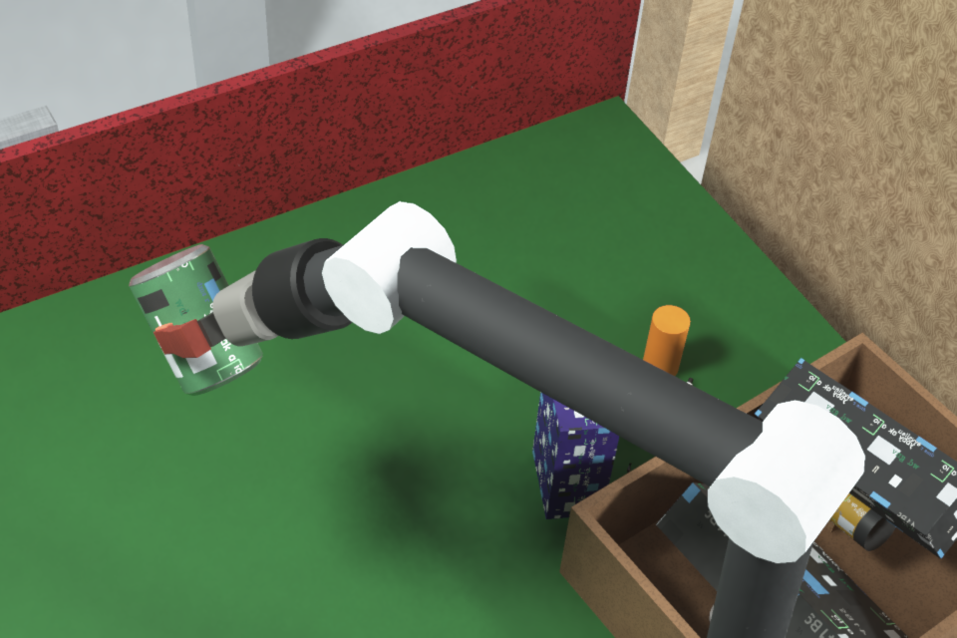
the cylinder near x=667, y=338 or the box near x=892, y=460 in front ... The box.
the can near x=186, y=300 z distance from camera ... 1.20 m.
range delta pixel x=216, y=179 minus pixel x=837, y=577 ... 0.28 m.
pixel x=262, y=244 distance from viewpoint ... 1.77 m.
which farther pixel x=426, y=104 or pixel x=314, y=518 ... Pixel x=426, y=104.
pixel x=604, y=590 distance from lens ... 1.43 m.
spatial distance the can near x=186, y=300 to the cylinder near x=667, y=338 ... 0.61 m.
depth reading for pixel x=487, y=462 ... 1.58 m.
